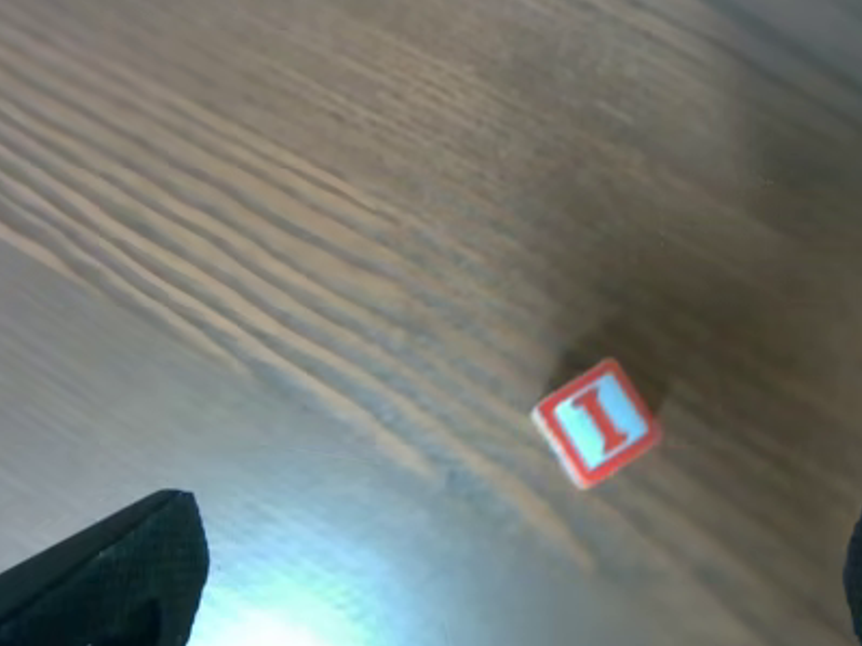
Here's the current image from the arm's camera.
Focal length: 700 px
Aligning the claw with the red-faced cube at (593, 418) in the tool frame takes 2.4 centimetres right and 6.2 centimetres down.
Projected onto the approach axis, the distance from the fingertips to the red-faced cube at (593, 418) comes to 10.8 centimetres.
